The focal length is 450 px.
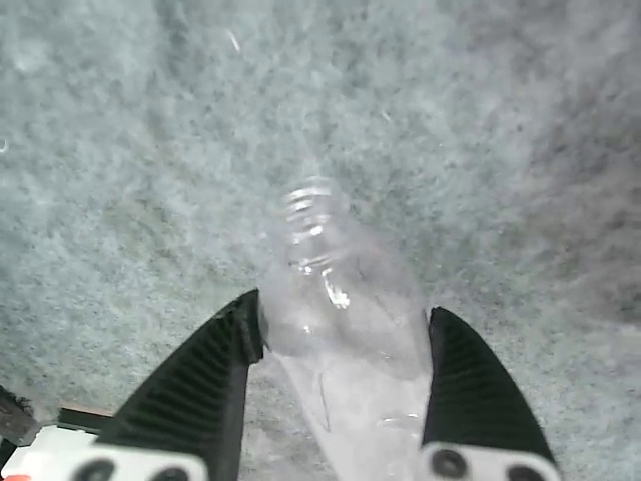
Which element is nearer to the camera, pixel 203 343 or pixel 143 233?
pixel 203 343

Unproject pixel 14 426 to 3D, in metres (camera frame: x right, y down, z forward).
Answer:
(-0.150, 0.088, 0.213)

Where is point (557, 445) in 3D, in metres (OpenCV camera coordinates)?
(0.084, 0.075, 0.167)

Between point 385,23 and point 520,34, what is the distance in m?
0.028

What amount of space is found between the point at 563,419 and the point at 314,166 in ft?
0.412

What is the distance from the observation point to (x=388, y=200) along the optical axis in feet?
0.394

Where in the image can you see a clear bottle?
[342,311]

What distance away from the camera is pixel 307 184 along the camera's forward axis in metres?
0.120

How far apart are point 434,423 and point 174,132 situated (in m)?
0.092

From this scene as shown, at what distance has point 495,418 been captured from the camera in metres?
0.086

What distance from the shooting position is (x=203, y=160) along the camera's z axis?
0.120 m

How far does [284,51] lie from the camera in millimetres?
103

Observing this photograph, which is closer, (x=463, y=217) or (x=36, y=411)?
(x=463, y=217)

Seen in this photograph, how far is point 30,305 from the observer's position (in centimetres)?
16.2

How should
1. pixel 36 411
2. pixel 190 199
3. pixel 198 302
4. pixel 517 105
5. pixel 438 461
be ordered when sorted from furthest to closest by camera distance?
pixel 36 411, pixel 198 302, pixel 190 199, pixel 517 105, pixel 438 461

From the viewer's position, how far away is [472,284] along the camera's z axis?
0.431 ft

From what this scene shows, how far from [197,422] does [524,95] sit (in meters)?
0.097

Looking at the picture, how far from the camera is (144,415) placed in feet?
0.280
